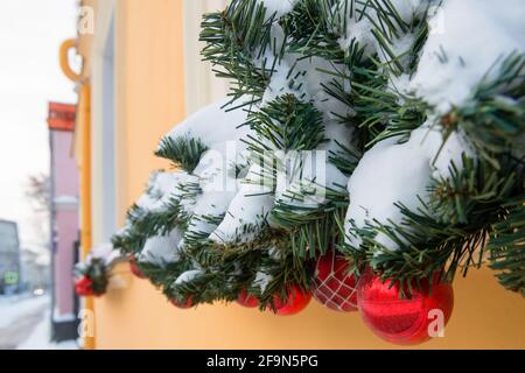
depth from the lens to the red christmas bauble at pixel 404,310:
70.7 centimetres.
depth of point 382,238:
67.4 centimetres.
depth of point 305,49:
70.7 centimetres.
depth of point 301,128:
70.7 centimetres.
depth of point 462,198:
65.4 centimetres.
